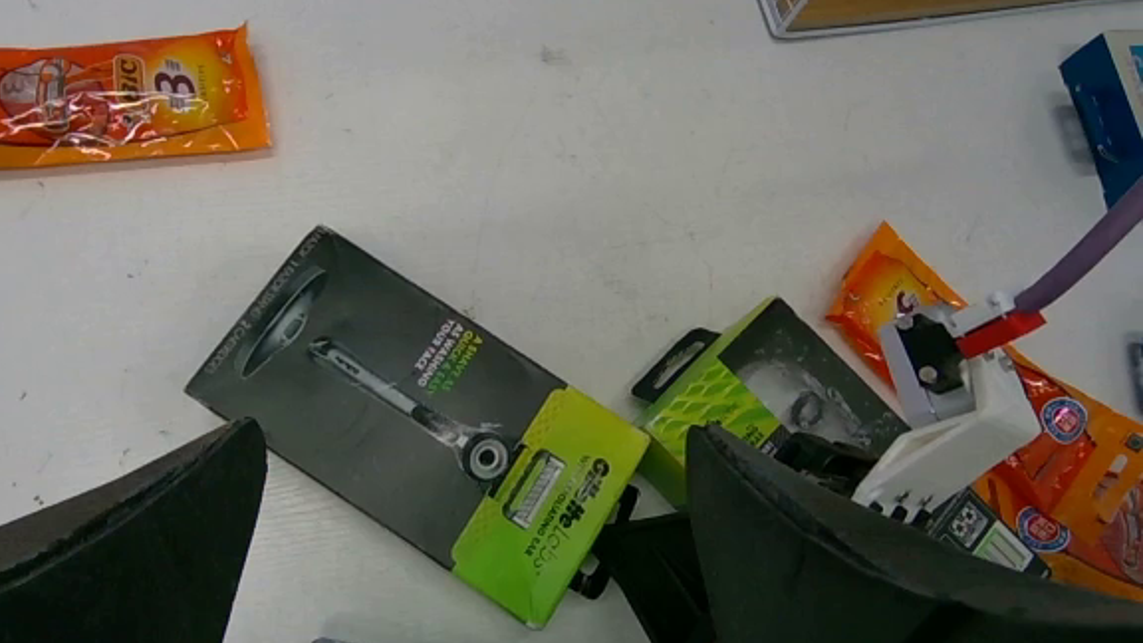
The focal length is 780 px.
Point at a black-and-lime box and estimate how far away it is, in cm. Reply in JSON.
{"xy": [378, 387], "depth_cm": 34.0}
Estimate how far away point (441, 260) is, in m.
0.42
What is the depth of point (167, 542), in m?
0.11
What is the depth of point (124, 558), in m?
0.10
